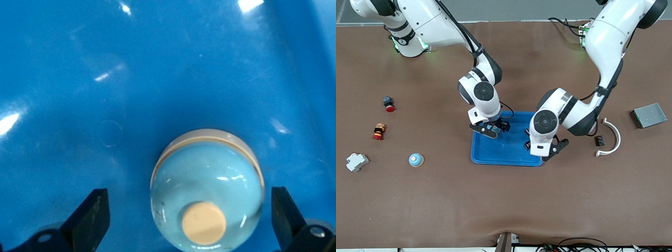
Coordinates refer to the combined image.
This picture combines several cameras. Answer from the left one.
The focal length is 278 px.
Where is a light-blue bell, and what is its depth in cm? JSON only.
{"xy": [207, 199], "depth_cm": 13.3}
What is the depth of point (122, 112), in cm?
16.6
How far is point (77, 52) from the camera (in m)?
0.162
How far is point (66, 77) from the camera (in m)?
0.165
